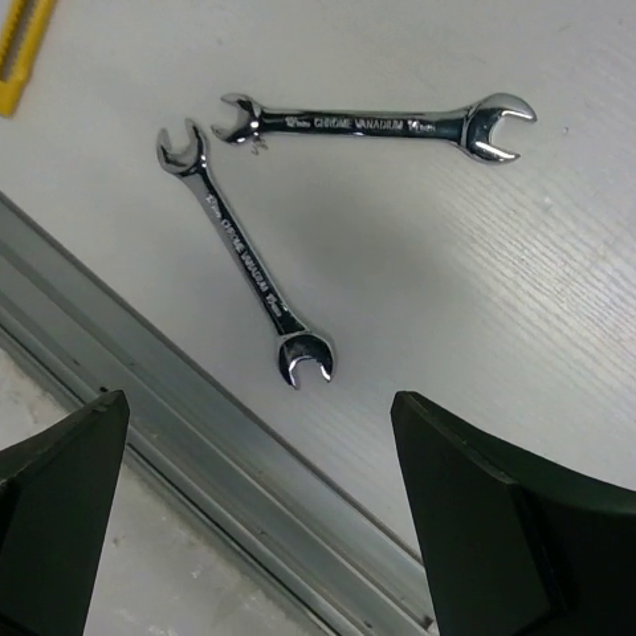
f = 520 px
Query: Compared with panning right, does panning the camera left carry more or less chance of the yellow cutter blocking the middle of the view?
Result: more
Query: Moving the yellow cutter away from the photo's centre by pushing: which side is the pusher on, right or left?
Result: right
